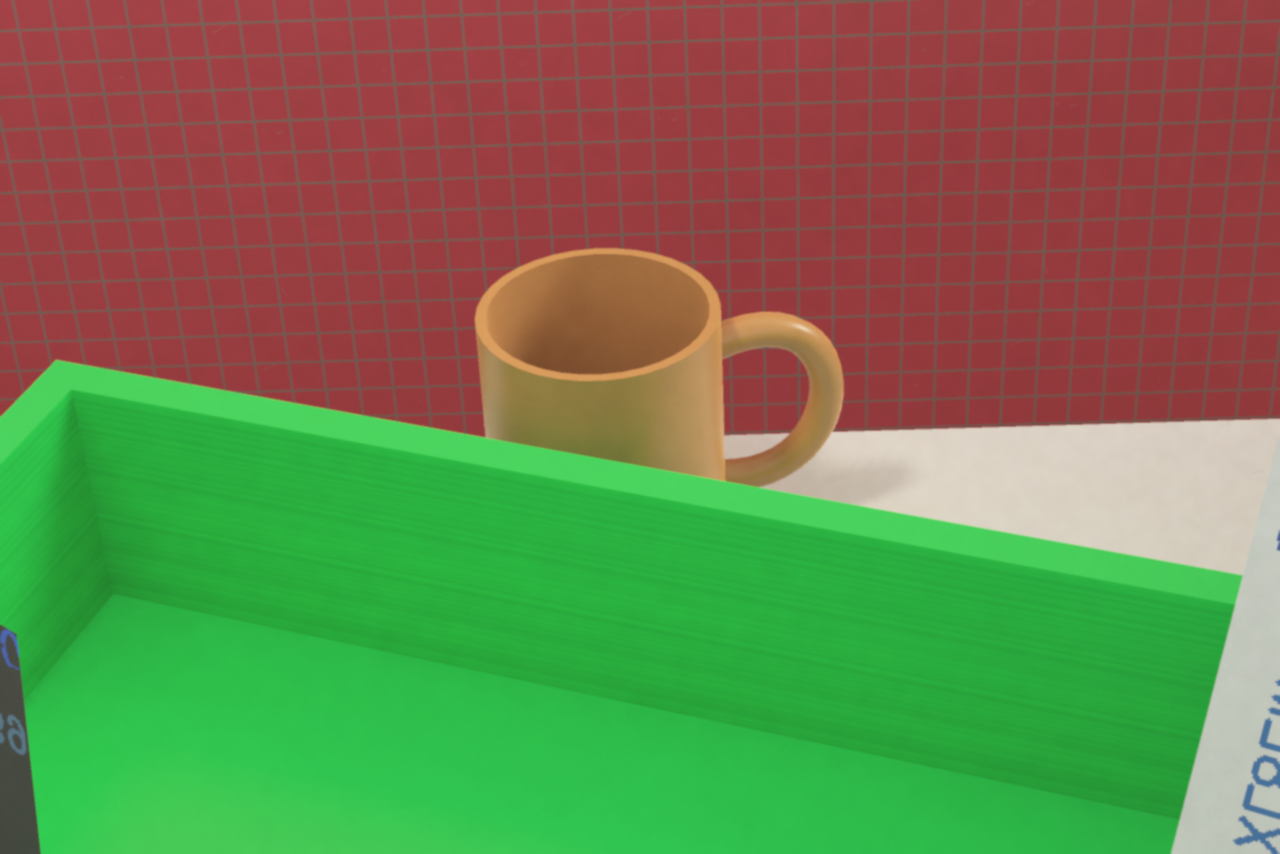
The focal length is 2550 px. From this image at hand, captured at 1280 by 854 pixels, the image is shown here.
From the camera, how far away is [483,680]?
2.308ft

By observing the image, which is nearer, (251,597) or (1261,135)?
(251,597)

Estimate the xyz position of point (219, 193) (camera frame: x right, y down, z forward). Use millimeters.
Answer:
(-167, -93, 1014)

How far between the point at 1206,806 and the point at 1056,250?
0.67 m

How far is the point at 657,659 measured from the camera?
68.0cm

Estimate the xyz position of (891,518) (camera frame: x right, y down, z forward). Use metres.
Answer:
(0.063, 0.023, 0.637)

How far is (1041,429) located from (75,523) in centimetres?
29.6

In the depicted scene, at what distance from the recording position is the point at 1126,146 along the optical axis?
1.00m

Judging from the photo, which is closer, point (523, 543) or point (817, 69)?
point (523, 543)

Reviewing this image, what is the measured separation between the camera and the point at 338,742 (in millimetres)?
685

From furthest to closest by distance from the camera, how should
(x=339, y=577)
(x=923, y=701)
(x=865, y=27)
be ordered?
(x=865, y=27)
(x=339, y=577)
(x=923, y=701)

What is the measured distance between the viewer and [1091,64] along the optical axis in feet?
3.21

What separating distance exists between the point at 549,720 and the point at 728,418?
400mm

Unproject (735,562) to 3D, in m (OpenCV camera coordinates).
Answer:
(0.024, 0.035, 0.652)

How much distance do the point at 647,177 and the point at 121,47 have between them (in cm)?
20.9

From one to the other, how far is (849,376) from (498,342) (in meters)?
0.36

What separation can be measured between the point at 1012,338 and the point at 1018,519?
11.91 inches

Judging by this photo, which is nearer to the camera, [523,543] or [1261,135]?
[523,543]

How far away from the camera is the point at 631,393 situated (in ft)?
2.24

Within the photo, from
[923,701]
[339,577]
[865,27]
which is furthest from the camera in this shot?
[865,27]

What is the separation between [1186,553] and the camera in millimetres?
742

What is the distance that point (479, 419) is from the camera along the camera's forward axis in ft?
3.53

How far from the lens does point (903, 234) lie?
1023 mm
